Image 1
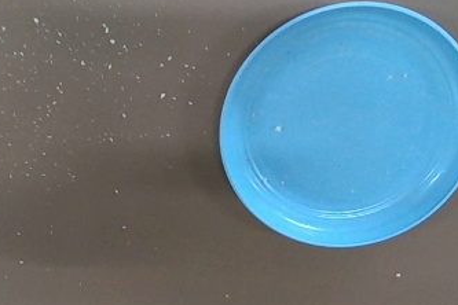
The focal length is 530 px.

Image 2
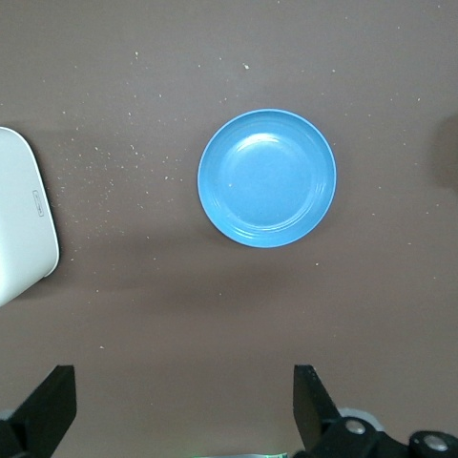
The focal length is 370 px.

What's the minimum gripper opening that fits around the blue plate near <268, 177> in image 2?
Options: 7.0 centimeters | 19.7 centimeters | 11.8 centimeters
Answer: 19.7 centimeters
